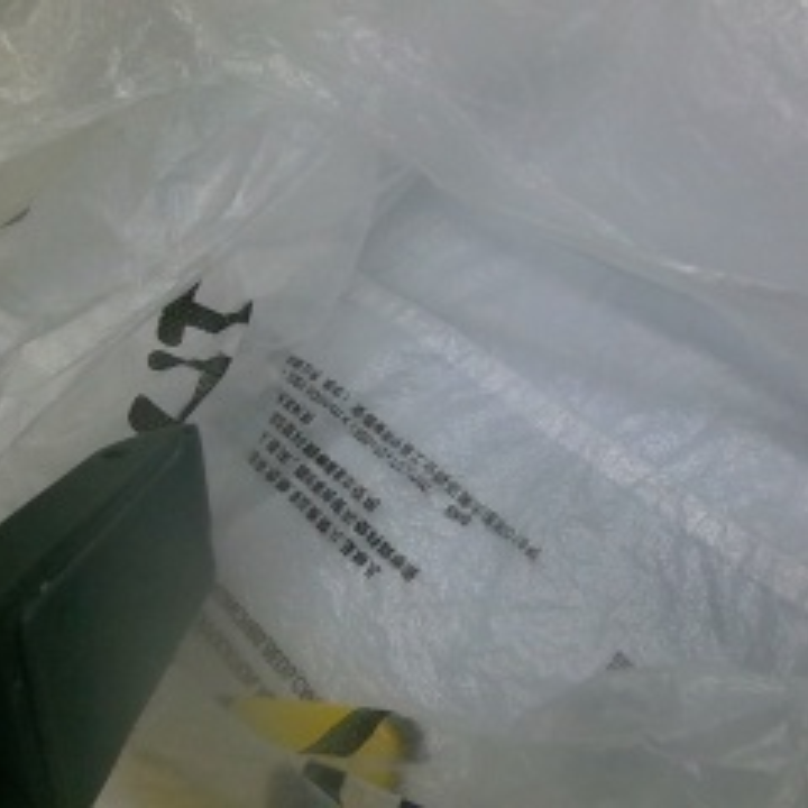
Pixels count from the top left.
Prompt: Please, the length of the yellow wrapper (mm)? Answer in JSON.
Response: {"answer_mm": 34}

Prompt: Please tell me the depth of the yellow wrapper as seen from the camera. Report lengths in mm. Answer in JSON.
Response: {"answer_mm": 130}

